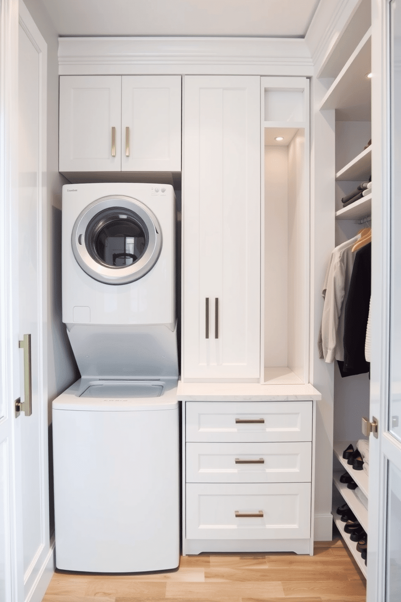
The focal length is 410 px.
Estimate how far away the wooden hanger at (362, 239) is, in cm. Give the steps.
Edges: (366, 228), (356, 251)
Actual span ≈ 11.8 cm
Span in the image = √((366 − 356)² + (251 − 228)²) = 25 px
Depth = focal length × actual span / span in the image = 410 × 11.8 / 25 = 193.5 cm
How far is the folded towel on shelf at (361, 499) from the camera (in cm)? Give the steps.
Edges: (355, 489), (367, 506)
Actual span ≈ 10.3 cm
Span in the image = √((367 − 355)² + (506 − 489)²) = 21 px
Depth = focal length × actual span / span in the image = 410 × 10.3 / 21 = 201.1 cm
